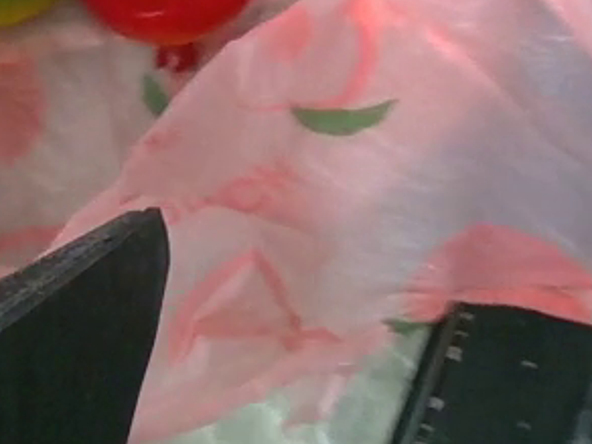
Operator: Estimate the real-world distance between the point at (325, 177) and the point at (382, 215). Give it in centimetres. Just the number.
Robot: 2.6
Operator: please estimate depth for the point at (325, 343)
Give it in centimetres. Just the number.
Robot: 32.1
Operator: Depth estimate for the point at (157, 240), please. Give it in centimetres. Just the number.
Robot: 15.0
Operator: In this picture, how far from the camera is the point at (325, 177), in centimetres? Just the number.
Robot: 33.4
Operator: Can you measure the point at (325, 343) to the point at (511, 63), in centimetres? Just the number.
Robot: 13.0
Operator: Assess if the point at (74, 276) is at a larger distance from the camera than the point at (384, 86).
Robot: No.
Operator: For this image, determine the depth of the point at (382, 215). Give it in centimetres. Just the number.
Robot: 33.6
